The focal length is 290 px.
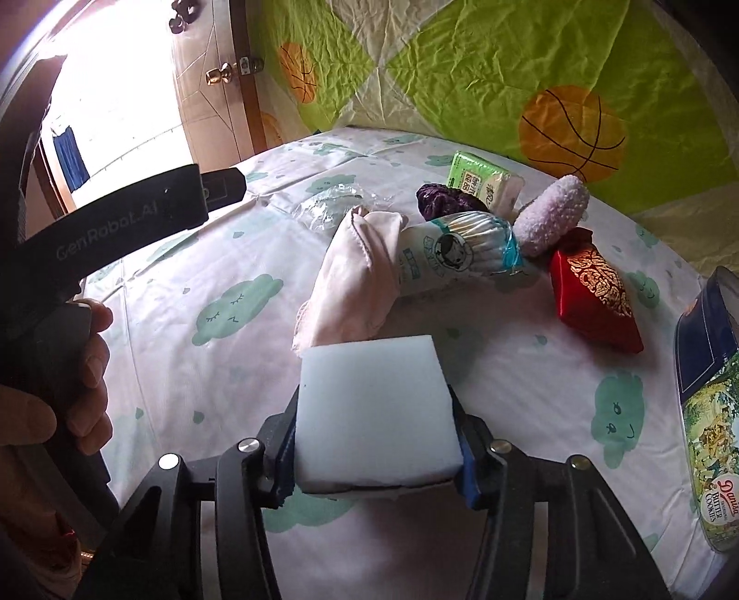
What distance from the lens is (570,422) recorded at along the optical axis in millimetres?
114

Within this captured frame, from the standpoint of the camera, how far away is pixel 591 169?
0.252 metres

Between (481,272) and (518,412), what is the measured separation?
85 mm

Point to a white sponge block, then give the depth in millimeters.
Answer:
(376,415), 88 millimeters

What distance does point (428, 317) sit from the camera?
165mm

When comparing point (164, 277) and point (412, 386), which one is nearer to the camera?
point (412, 386)

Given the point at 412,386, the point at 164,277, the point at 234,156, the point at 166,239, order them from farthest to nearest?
the point at 234,156, the point at 166,239, the point at 164,277, the point at 412,386

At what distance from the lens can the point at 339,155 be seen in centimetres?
36.9

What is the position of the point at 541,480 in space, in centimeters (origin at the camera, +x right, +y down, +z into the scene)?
(4.9, 4.7, 6.2)

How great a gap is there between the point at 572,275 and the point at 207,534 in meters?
0.243

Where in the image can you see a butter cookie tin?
(711, 415)

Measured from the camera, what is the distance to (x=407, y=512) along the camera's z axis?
0.099m

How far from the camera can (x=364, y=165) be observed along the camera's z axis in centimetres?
33.3

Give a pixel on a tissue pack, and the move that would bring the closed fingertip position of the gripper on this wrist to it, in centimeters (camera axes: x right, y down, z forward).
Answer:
[484,182], offset (9.3, -15.0, 7.6)

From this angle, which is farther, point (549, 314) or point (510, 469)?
point (549, 314)

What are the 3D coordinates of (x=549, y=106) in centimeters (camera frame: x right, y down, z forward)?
(22.1, -26.5, 22.7)

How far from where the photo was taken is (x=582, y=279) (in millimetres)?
137

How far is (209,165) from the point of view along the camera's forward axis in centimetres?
91.3

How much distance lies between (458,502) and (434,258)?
12.8 cm

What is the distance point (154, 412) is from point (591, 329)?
0.857 feet

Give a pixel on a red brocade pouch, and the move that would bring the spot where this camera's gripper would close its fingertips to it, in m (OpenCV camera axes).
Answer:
(596, 295), offset (0.128, -0.050, -0.002)
